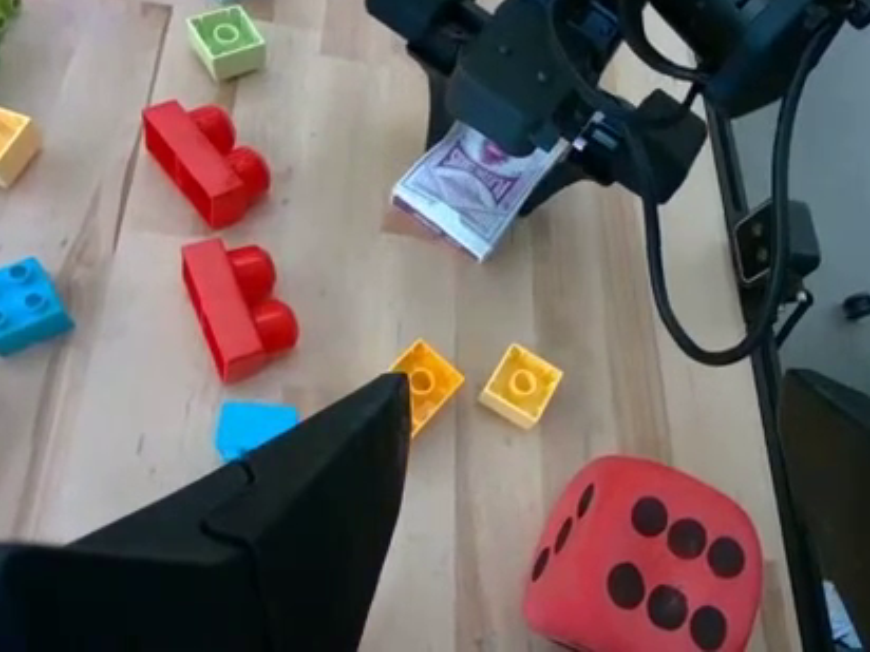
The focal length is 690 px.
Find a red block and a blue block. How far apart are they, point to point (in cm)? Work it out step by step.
Red block: at (248, 321), depth ≈ 31.8 cm
Blue block: at (17, 315), depth ≈ 30.0 cm
Offset across the image ≈ 9.6 cm
Depth offset = 31.8 − 30.0 = 1.8 cm
Straight-line distance = √(offset across the image² + depth offset²) = √(9.6² + 1.8²) = 9.8 cm
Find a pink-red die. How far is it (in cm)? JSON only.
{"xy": [647, 560], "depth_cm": 27.8}
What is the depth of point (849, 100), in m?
1.897
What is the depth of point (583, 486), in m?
0.318
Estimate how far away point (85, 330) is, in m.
0.325
